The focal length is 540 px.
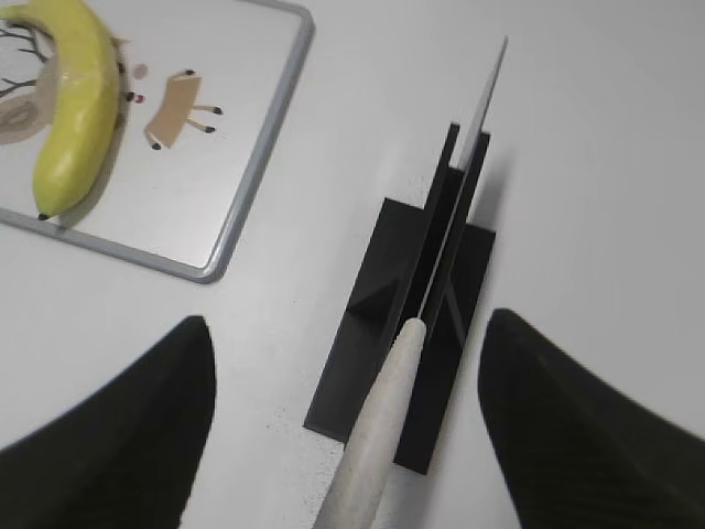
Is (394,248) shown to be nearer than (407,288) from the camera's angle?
No

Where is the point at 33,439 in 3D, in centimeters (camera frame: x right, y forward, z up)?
(-4.3, 7.3, -2.6)

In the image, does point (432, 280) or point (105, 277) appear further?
point (105, 277)

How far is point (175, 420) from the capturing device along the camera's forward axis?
98 millimetres

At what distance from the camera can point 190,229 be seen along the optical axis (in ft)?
1.195

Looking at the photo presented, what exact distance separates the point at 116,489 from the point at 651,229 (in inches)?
14.45

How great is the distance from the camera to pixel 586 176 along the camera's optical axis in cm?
37.0

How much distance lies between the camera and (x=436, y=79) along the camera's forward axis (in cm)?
39.6

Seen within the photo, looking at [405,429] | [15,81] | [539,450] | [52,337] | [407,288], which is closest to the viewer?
[539,450]

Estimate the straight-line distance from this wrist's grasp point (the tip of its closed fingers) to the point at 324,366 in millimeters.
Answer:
227

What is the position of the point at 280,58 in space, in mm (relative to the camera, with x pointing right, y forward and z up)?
(-55, 399, 136)

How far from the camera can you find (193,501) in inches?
12.59

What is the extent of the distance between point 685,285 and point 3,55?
1.665 ft

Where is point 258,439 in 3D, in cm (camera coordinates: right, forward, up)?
(-5.8, 32.9, -11.8)

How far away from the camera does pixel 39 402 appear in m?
0.339

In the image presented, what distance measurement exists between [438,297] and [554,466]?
0.463ft

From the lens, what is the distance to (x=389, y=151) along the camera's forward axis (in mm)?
382

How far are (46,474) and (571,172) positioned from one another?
1.202 ft

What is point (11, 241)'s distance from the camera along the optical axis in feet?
1.218

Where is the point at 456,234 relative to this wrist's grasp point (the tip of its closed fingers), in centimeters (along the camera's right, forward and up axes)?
(4.5, 11.0, 3.0)

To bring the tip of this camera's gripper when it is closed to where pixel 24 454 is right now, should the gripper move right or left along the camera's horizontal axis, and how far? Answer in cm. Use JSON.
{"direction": "left", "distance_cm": 4.1}

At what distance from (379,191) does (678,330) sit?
208 mm

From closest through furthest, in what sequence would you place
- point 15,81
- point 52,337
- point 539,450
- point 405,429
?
1. point 539,450
2. point 405,429
3. point 52,337
4. point 15,81

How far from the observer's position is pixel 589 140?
37.8 cm

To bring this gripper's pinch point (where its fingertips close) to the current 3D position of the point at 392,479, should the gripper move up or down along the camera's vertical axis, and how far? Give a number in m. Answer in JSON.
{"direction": "down", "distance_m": 0.114}

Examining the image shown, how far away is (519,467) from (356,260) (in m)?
0.262
